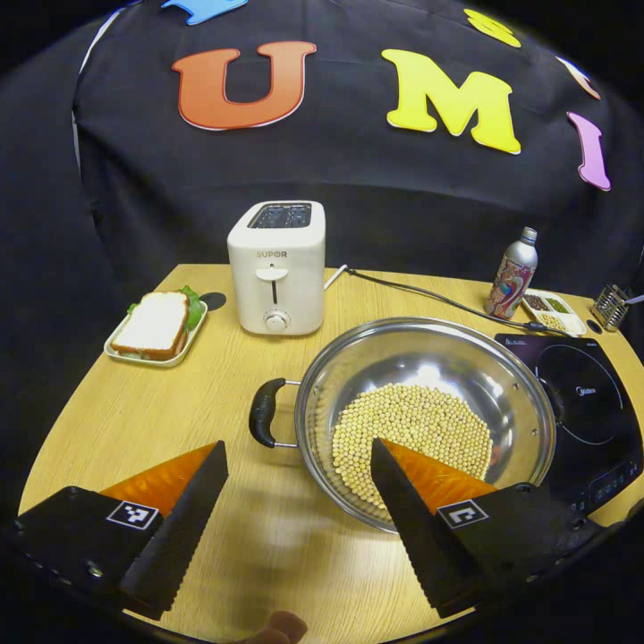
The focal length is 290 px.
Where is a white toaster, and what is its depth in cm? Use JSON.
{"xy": [276, 238], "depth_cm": 31.4}
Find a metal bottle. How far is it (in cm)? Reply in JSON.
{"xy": [519, 260], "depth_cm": 35.1}
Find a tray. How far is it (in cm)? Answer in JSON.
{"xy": [125, 359], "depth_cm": 33.2}
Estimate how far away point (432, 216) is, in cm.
55.3
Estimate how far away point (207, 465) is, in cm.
11.3
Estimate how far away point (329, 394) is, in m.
0.276
